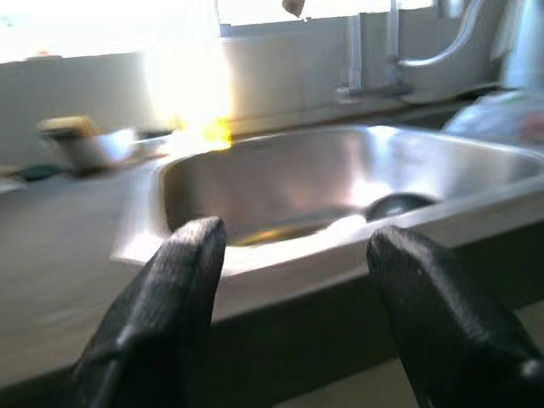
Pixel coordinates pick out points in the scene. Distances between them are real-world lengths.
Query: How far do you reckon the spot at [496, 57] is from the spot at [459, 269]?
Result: 97.5 cm.
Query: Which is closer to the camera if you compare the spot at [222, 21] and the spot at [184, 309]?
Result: The spot at [184, 309].
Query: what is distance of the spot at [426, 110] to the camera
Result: 76.6 cm.
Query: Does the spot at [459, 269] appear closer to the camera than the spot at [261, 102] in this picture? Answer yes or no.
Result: Yes.
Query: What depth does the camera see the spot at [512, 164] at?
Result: 44.0 cm.
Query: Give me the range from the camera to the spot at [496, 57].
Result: 82.4 cm.
